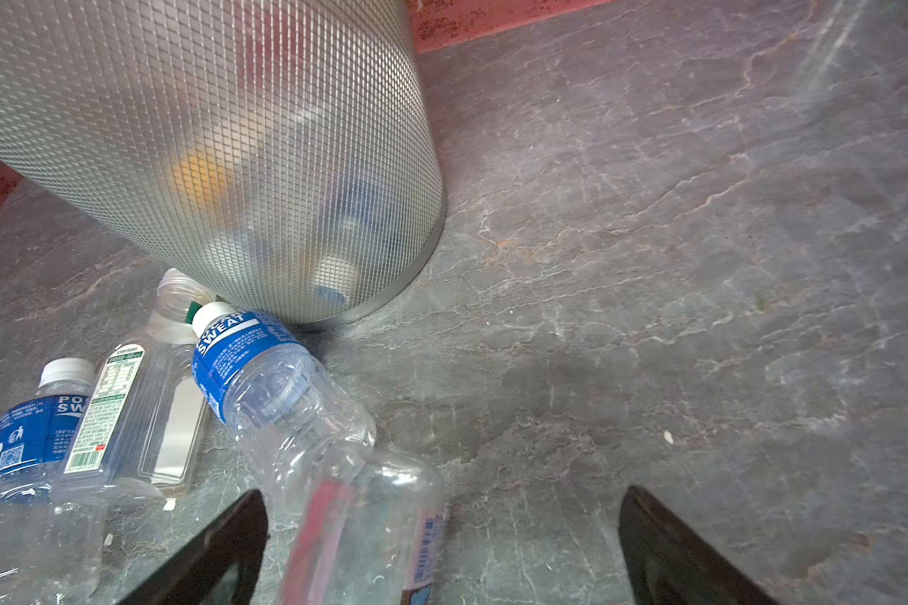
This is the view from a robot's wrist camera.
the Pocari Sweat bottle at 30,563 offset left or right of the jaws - left 232 millimetres
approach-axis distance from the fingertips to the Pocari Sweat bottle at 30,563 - 63 millimetres
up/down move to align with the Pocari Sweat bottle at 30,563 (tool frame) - down 131 millimetres
